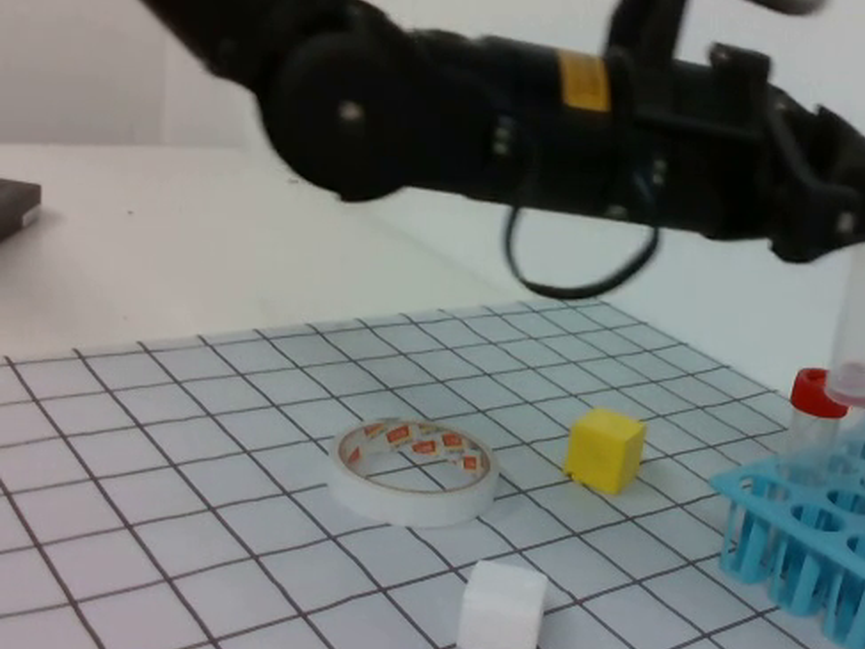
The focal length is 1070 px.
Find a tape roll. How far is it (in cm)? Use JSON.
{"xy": [380, 502], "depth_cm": 54.4}
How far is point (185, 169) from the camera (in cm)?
124.9
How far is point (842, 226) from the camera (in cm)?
40.5
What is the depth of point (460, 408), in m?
0.693
